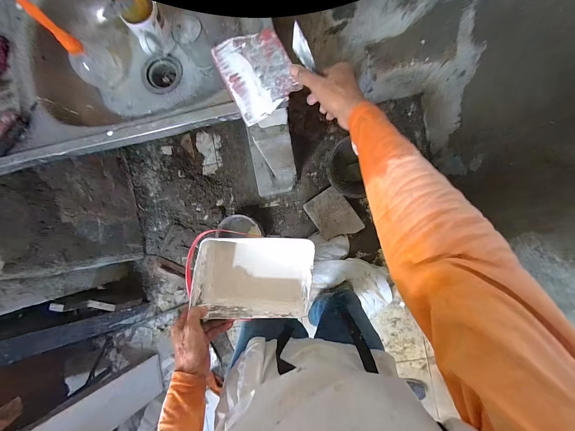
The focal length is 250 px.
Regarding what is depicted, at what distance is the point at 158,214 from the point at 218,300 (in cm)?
99.5

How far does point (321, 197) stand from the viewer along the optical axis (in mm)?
1244

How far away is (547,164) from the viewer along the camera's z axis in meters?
0.677

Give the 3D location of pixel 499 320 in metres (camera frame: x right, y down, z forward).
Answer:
(0.172, 0.085, 0.200)

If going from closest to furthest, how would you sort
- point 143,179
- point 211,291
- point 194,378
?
point 194,378, point 211,291, point 143,179

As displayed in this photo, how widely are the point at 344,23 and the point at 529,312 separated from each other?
3.210 ft

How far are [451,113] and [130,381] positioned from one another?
2004mm

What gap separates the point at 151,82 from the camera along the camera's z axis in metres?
0.639

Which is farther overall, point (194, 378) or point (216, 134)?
point (216, 134)

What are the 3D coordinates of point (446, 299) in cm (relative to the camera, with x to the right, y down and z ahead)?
(15.2, 8.0, 23.6)

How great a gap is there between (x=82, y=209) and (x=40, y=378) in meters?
0.722

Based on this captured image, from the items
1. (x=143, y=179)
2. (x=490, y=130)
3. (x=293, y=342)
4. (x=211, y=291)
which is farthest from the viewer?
(x=143, y=179)

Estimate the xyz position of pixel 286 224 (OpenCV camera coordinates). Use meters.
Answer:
(-0.005, 0.049, 1.322)

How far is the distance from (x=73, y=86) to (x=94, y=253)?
73.8 centimetres

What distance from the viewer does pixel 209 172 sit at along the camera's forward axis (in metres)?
1.382

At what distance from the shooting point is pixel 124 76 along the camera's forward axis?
643 millimetres

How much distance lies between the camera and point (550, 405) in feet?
0.513

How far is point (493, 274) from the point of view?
8.83 inches

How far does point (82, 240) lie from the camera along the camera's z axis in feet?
3.332

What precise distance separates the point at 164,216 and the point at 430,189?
55.50 inches

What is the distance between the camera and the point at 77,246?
1000 millimetres

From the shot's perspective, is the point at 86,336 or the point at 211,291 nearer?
the point at 211,291

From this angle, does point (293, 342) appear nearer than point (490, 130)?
Yes
